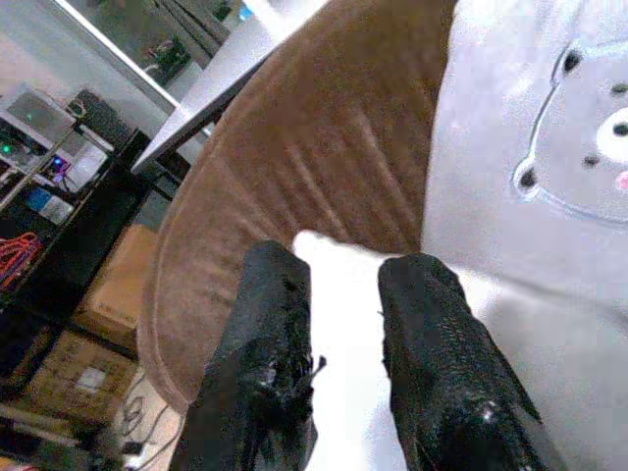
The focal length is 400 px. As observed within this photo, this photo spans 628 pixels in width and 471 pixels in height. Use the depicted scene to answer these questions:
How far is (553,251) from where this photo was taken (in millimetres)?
197

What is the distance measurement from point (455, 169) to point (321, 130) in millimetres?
247

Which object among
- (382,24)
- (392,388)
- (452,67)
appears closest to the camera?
(392,388)

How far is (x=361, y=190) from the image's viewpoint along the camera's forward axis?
1.576 ft

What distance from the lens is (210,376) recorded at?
63 mm

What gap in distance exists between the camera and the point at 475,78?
25.6cm

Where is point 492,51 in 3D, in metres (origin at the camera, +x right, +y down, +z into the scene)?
(0.111, -0.113, 0.249)

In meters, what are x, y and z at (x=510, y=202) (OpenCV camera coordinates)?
(0.106, -0.016, 0.215)

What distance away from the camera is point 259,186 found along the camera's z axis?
545 millimetres

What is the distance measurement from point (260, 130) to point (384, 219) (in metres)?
0.201

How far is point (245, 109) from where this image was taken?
543 millimetres

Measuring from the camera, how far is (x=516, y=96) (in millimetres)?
216

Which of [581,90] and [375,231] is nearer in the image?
[581,90]

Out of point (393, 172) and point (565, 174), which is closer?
point (565, 174)

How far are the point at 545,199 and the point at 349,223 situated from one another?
319 mm

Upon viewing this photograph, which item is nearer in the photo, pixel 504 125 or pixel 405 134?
pixel 504 125

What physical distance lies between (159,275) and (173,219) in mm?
85

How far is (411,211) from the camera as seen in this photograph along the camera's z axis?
1.518 ft

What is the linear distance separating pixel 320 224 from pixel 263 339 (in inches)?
18.33

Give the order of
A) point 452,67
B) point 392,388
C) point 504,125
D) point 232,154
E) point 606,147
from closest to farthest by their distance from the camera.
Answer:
point 392,388 < point 606,147 < point 504,125 < point 452,67 < point 232,154

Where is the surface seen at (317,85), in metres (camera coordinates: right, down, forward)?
(0.003, -0.172, 0.468)

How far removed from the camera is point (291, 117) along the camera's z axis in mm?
496
